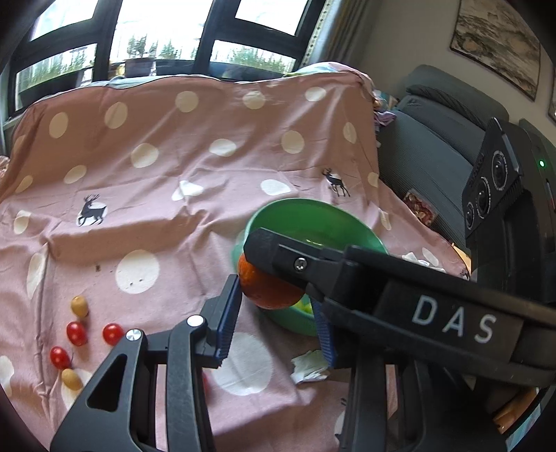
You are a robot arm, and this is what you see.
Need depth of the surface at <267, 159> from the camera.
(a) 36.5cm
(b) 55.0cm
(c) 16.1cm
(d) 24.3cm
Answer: (b)
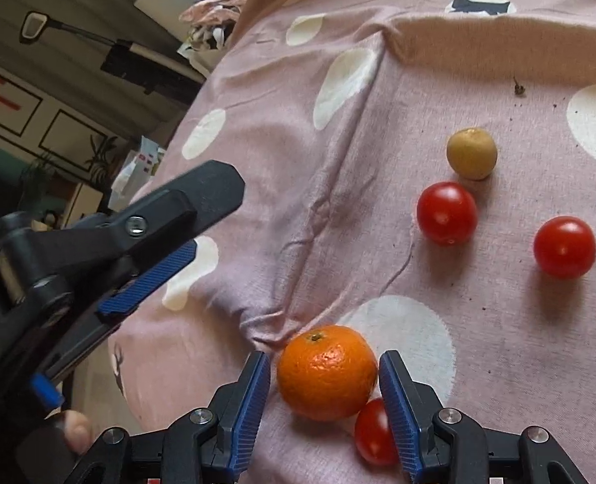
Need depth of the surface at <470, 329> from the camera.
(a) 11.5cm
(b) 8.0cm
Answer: (a)
